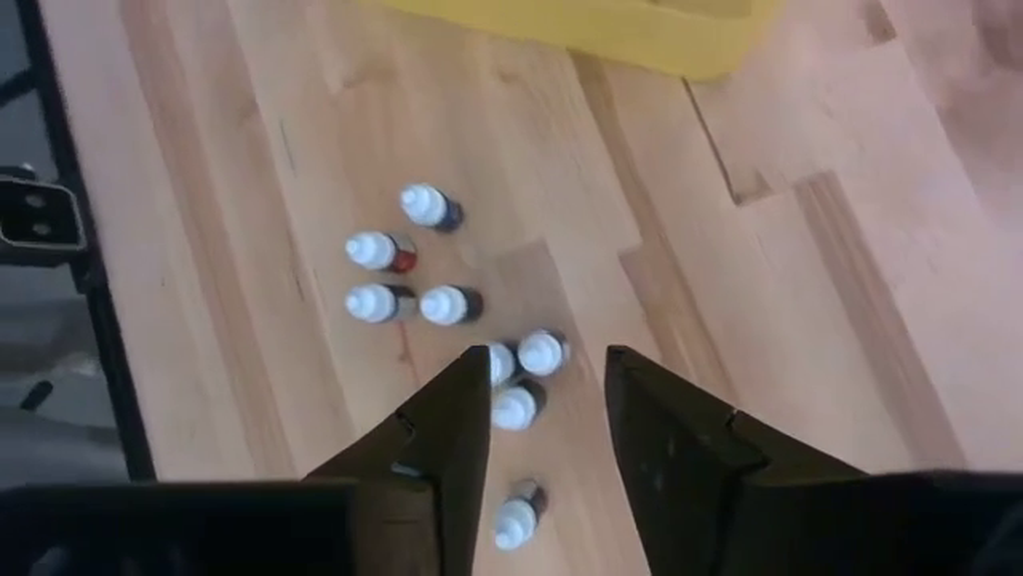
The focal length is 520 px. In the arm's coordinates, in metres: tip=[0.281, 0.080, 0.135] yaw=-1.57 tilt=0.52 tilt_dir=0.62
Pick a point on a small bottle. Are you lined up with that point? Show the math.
Small bottle: at (378, 250)
Where the gripper would land: (626, 340)
Gap right in the picture ≈ -0.109 m
Gap up in the picture ≈ 0.041 m
Picture right, in the arm's axes = (cos(yaw), sin(yaw)) = (cos(-1.57), sin(-1.57)) = (0.001, -1.000)
Picture up, in the arm's axes = (-sin(yaw), cos(yaw)) = (1.000, 0.001)
Move = gap right × picture right + gap up × picture up = -0.109 × (0.001, -1.000) + 0.041 × (1.000, 0.001) = (0.041, 0.109) m
Target = tip + move = (0.281, 0.080) + (0.041, 0.109) = (0.322, 0.189) m
Distance to move = √(0.041² + 0.109²) = 0.116 m
Lined up (within 0.02 m)? 0.116 ≥ 0.02, so no
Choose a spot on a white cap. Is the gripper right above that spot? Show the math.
White cap: at (517, 514)
Where the gripper would land: (626, 340)
Gap right in the picture ≈ -0.043 m
Gap up in the picture ≈ -0.074 m
Picture right, in the arm's axes = (cos(yaw), sin(yaw)) = (cos(-1.57), sin(-1.57)) = (0.001, -1.000)
Picture up, in the arm's axes = (-sin(yaw), cos(yaw)) = (1.000, 0.001)
Move = gap right × picture right + gap up × picture up = -0.043 × (0.001, -1.000) + (-0.074) × (1.000, 0.001) = (-0.074, 0.043) m
Target = tip + move = (0.281, 0.080) + (-0.074, 0.043) = (0.207, 0.123) m
Distance to move = √((-0.074)² + 0.043²) = 0.086 m
Lined up (within 0.02 m)? 0.086 ≥ 0.02, so no
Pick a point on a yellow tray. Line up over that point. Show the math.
Yellow tray: at (688, 39)
Where the gripper would land: (626, 340)
Gap right in the picture ≈ 0.029 m
Gap up in the picture ≈ 0.123 m
Picture right, in the arm's axes = (cos(yaw), sin(yaw)) = (cos(-1.57), sin(-1.57)) = (0.001, -1.000)
Picture up, in the arm's axes = (-sin(yaw), cos(yaw)) = (1.000, 0.001)
Move = gap right × picture right + gap up × picture up = 0.029 × (0.001, -1.000) + 0.123 × (1.000, 0.001) = (0.123, -0.029) m
Target = tip + move = (0.281, 0.080) + (0.123, -0.029) = (0.404, 0.051) m
Distance to move = √(0.123² + (-0.029)²) = 0.126 m
Lined up before the move (within 0.02 m)? 0.126 ≥ 0.02, so no
